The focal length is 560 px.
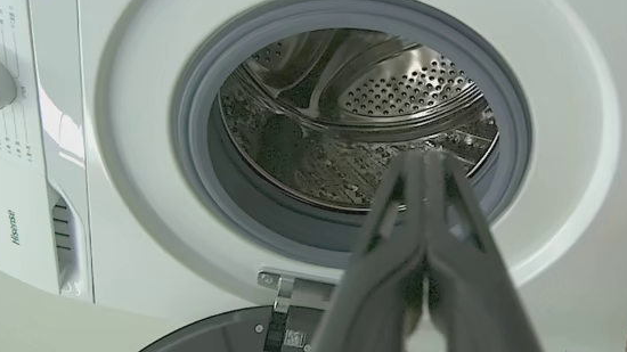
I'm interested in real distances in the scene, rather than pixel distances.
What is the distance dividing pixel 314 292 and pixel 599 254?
0.331 meters

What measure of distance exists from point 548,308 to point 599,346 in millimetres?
122

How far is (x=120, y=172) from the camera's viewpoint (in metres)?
0.603

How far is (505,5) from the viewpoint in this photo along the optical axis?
1.390 ft

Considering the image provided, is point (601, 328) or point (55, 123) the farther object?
point (601, 328)

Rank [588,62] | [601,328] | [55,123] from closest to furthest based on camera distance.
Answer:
[588,62], [55,123], [601,328]

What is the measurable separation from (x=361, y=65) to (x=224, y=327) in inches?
18.33

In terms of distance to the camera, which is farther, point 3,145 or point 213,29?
point 3,145

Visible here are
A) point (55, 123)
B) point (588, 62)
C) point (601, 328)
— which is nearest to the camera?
point (588, 62)

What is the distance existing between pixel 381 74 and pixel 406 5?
474 mm

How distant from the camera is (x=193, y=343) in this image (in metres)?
0.643

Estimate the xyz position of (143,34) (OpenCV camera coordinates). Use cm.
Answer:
(-13.9, -11.8, 48.9)

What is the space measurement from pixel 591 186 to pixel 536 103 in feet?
0.392

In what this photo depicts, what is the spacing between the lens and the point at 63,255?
69.6cm

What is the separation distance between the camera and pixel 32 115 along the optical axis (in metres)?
0.558

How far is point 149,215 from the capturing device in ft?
2.108

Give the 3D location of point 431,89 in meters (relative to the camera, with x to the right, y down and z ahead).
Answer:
(0.197, -0.148, 0.931)

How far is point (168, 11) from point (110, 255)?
32.0 cm

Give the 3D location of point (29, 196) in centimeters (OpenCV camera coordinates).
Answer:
(-28.8, 1.9, 63.6)

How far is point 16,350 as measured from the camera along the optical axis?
1.421 metres

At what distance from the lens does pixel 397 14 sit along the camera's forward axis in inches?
17.51

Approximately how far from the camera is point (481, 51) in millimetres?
455

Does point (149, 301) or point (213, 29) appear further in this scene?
point (149, 301)
